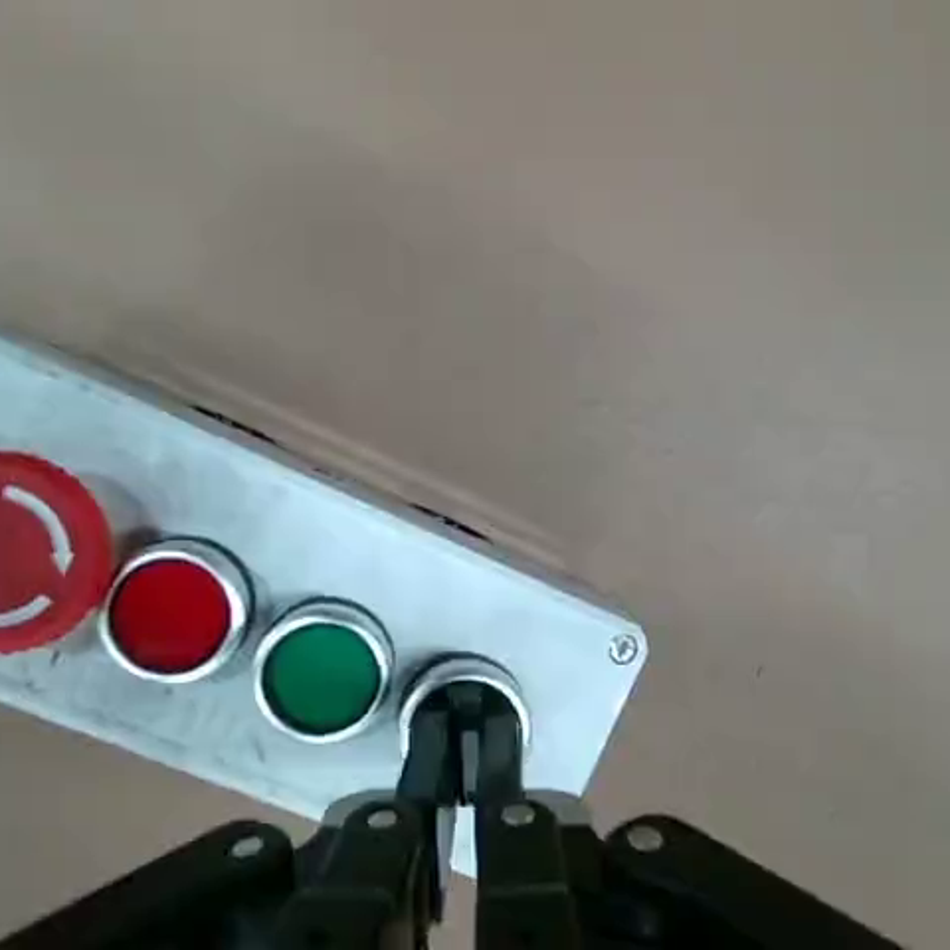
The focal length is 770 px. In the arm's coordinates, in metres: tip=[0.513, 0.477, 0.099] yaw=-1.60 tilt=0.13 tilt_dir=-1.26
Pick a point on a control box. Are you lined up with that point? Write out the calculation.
Control box: pixel (477, 574)
Where the gripper would land: (457, 633)
Offset right in the picture ≈ 0.002 m
Offset up in the picture ≈ 0.032 m
Picture right, in the arm's axes = (cos(yaw), sin(yaw)) = (cos(-1.60), sin(-1.60)) = (-0.029, -1.000)
Picture up, in the arm's axes = (-sin(yaw), cos(yaw)) = (1.000, -0.029)
Move = offset right × picture right + offset up × picture up = 0.002 × (-0.029, -1.000) + 0.032 × (1.000, -0.029) = (0.032, -0.003) m
Goal = tip + move = (0.513, 0.477) + (0.032, -0.003) = (0.545, 0.474) m
Length of the move = √(0.032² + (-0.003)²) = 0.032 m
Lined up (within 0.02 m)? 0.032 ≥ 0.02, so no
